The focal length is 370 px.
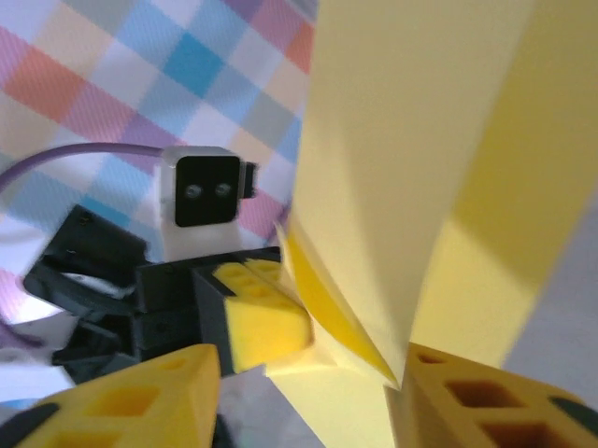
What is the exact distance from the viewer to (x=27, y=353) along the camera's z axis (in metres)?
0.294

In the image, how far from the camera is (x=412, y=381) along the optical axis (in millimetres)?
72

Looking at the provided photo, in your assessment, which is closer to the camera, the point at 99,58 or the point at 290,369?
the point at 290,369

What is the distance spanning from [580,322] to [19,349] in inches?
17.37

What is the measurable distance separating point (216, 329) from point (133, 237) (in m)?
0.134

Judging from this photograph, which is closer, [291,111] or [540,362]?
[540,362]

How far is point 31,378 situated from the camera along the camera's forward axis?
28.6 centimetres

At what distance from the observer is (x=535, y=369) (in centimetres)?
28.1

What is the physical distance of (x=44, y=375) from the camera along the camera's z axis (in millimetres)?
286

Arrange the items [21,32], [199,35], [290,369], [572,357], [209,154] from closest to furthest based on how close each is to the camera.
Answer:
[290,369] → [209,154] → [572,357] → [21,32] → [199,35]

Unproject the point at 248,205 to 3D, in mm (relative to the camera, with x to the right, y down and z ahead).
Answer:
(-100, -42, 789)

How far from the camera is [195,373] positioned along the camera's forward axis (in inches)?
3.01

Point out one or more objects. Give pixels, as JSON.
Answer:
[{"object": "sheet", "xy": [420, 140]}]

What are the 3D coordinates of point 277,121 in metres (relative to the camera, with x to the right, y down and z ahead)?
(-0.038, -0.220, 0.780)

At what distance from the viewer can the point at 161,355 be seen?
0.197 m

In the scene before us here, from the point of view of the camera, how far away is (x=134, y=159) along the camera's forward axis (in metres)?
0.674

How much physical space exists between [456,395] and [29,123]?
2.388 ft
